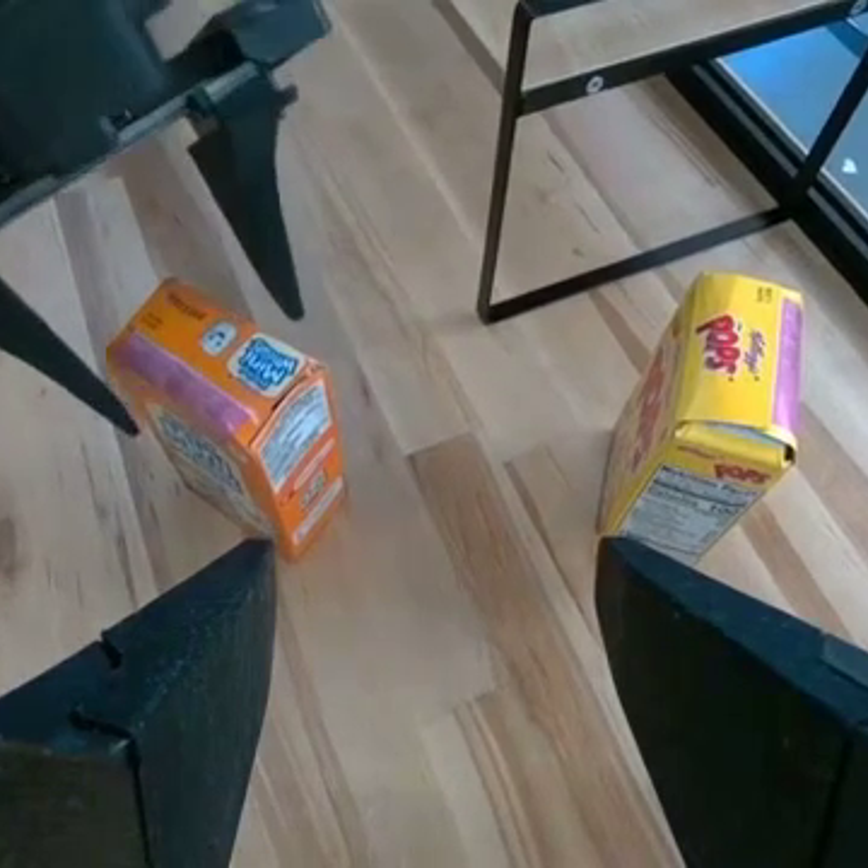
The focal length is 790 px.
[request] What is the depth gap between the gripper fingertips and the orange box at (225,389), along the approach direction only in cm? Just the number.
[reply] 16.2
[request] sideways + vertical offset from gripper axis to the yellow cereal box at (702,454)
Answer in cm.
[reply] right 10.1, then down 4.3
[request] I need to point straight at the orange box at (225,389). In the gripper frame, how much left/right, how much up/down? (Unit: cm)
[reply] left 6.1, then down 2.4
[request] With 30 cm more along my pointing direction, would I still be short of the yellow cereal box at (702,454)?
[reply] No.
